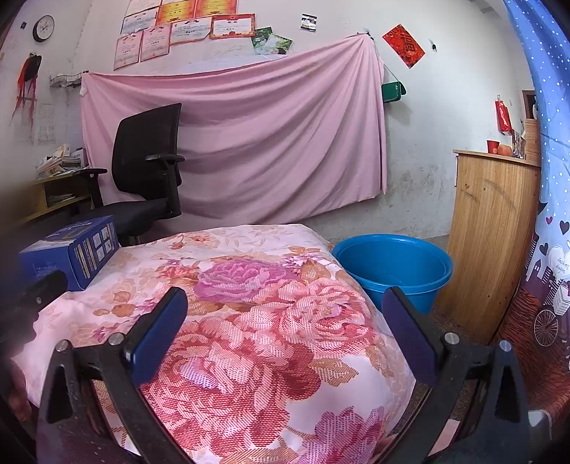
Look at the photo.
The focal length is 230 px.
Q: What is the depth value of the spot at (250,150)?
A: 110.7 centimetres
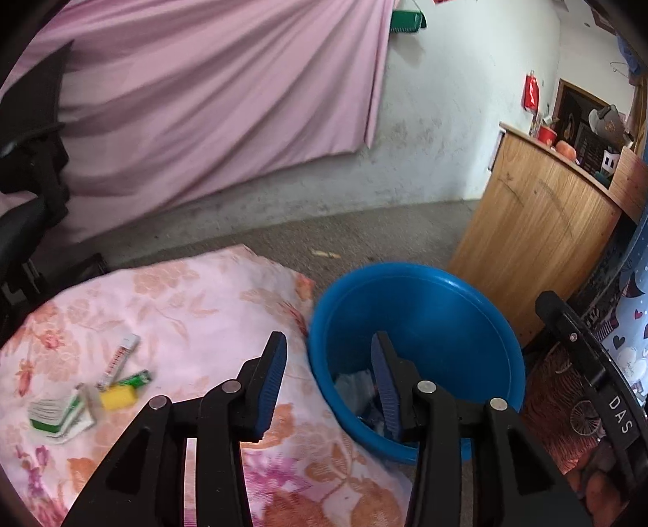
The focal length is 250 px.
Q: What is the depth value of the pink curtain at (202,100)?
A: 62.6 centimetres
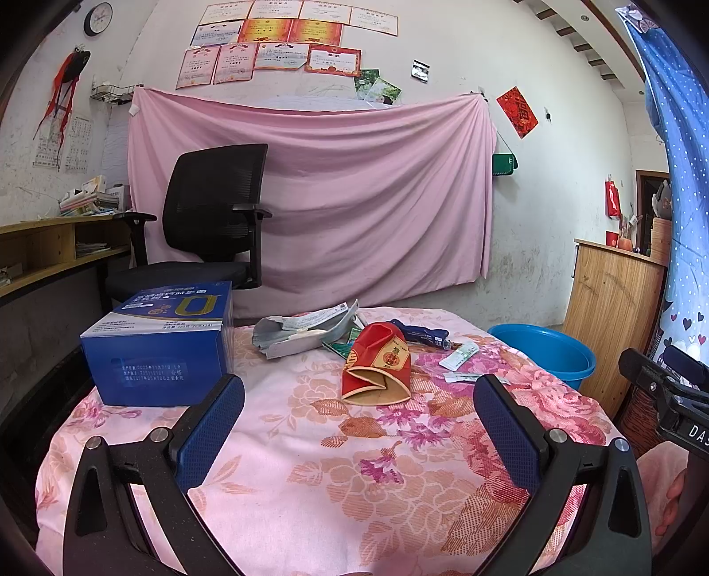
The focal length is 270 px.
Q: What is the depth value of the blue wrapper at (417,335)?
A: 36.7 centimetres
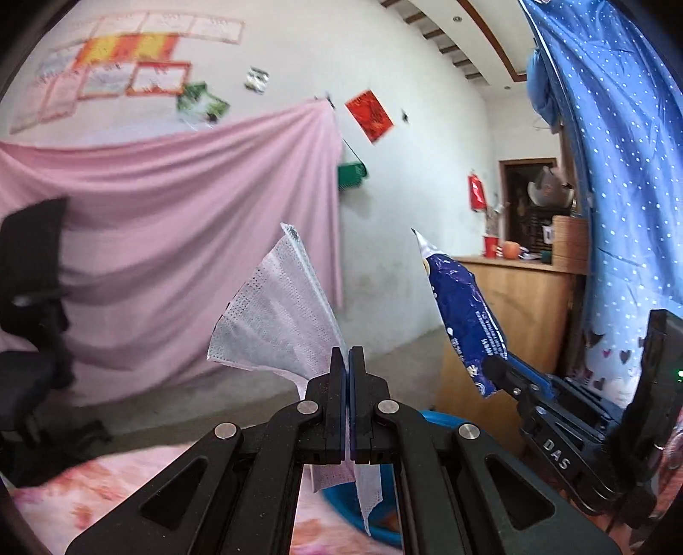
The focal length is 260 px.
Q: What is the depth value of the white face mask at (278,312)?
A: 13.0 centimetres
